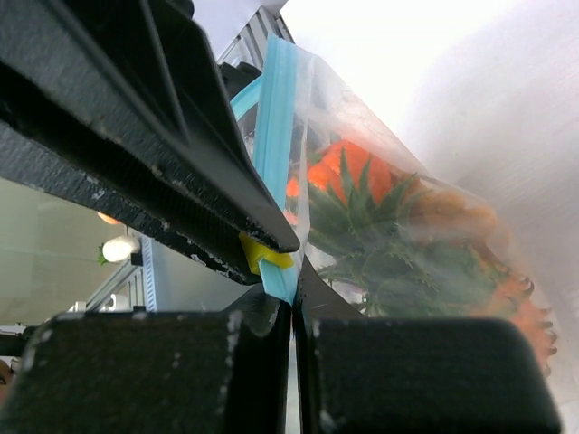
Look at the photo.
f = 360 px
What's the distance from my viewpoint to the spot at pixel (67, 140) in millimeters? I'd say 85 millimeters.
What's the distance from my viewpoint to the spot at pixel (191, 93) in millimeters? I'd say 116 millimeters.
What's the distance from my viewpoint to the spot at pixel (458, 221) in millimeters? I'd say 298 millimeters.
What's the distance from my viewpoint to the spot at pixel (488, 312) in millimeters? I'd say 266 millimeters.
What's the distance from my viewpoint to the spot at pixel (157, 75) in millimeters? I'd say 95 millimeters.
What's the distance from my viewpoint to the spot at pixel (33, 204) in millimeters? I'd say 1477 millimeters.
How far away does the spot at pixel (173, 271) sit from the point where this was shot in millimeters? Somewhere near 681 millimeters.
